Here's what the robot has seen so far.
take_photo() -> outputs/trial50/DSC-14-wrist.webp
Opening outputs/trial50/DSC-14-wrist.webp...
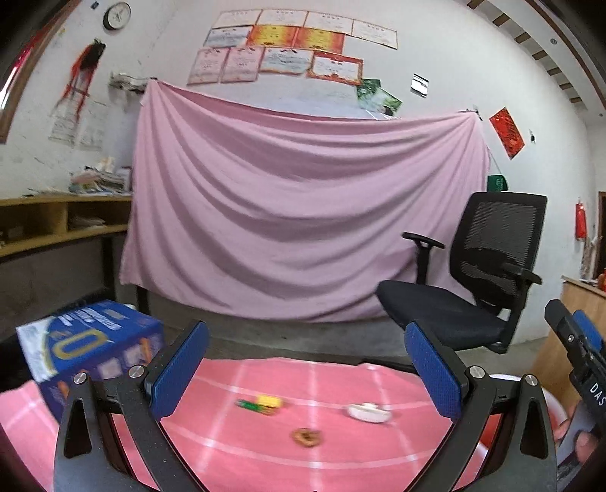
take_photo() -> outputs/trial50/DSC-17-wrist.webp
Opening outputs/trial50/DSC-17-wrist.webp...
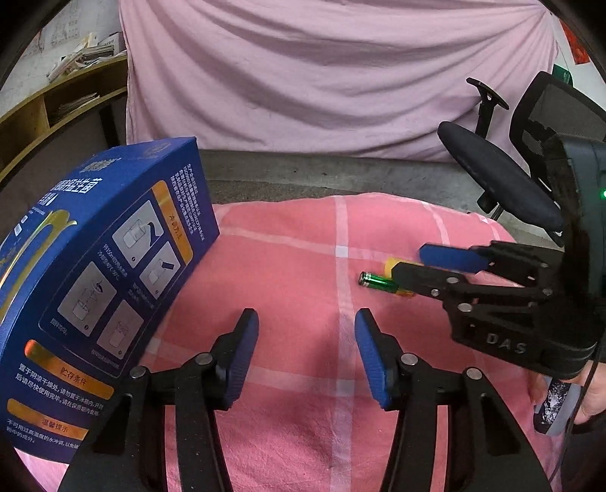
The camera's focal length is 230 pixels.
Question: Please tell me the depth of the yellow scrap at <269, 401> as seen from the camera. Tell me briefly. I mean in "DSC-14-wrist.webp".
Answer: 0.243 m, roughly.

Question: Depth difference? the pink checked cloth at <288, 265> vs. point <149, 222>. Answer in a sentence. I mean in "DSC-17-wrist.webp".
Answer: That's about 0.068 m.

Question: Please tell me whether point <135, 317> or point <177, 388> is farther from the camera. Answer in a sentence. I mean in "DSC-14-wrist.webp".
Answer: Point <135, 317> sits farther back.

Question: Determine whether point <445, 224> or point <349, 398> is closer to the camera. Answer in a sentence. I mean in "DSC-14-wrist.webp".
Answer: Point <349, 398> is nearer.

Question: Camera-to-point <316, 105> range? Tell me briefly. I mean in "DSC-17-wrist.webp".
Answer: Estimated at 0.706 m.

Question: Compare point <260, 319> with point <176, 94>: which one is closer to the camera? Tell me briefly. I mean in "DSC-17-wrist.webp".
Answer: Point <260, 319>, I think.

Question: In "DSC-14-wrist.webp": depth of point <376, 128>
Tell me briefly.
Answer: Estimated at 0.949 m.

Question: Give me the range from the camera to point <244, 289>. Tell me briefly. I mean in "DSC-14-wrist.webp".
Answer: 1.019 m, roughly.

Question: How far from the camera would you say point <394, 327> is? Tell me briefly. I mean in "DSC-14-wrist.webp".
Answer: Roughly 1.161 m from the viewpoint.

